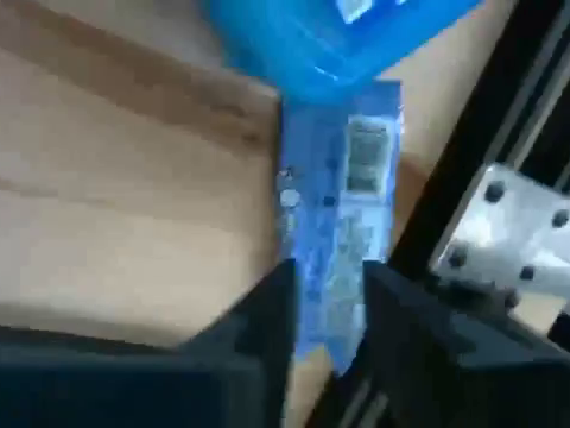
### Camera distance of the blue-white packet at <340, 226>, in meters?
Approx. 0.126m

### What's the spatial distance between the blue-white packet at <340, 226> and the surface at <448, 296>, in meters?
Approx. 0.068m

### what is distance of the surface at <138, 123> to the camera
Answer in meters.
Approx. 0.119m

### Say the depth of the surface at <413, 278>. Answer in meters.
Approx. 0.161m

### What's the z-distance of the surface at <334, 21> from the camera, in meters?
Approx. 0.081m

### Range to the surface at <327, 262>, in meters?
Approx. 0.128m

